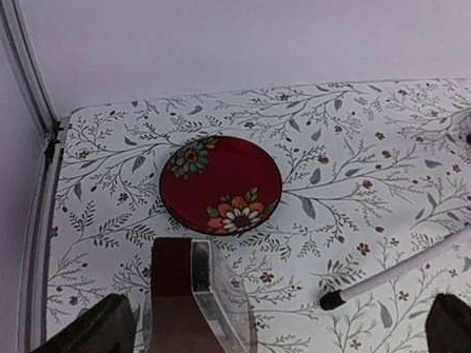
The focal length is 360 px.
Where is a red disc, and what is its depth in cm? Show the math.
Location: (220, 182)
Opposite edges: (160, 185), (281, 185)
Size in the image = 281 - 160 = 121 px
Actual size: about 15.8 cm
Distance = focal length * actual size / size in the image = 360 * 15.8 / 121 = 47.0 cm
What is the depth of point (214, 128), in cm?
54.8
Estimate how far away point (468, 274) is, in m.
0.412
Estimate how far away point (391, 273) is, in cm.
33.6
